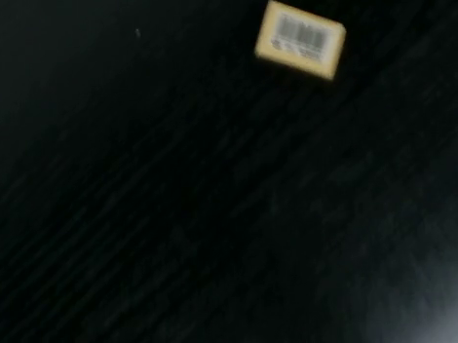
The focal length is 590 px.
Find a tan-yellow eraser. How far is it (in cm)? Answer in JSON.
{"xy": [300, 40], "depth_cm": 25.5}
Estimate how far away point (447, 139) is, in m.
0.268
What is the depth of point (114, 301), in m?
0.253
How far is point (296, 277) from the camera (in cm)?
26.0
